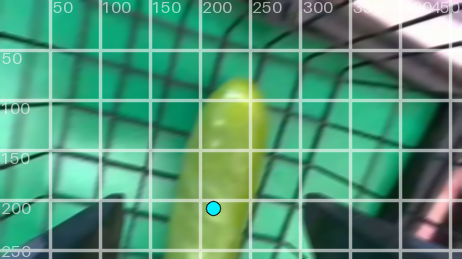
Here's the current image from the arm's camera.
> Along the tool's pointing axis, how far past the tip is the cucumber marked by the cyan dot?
Roughly 5.7 cm ahead of the tips.
